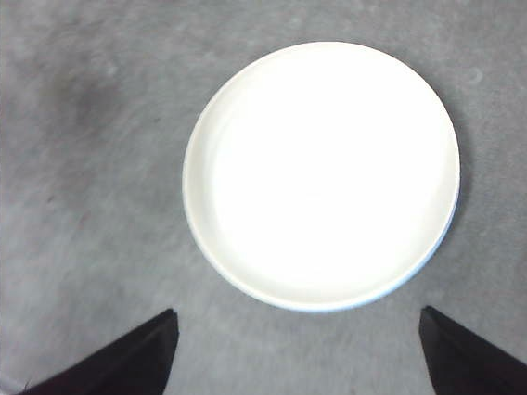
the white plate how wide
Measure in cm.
20.8 cm or so.
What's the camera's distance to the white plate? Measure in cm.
It's about 33.4 cm away.
